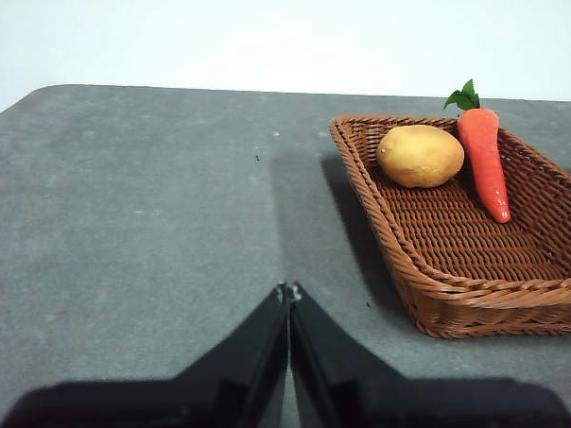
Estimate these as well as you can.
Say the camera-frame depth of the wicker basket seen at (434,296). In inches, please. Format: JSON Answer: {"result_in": 9.5}
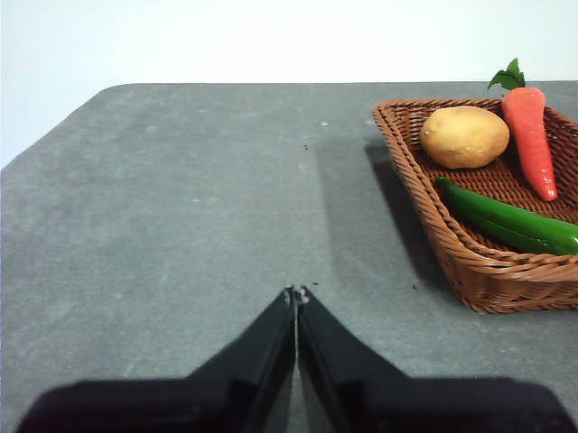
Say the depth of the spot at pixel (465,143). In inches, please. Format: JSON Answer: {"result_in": 15.3}
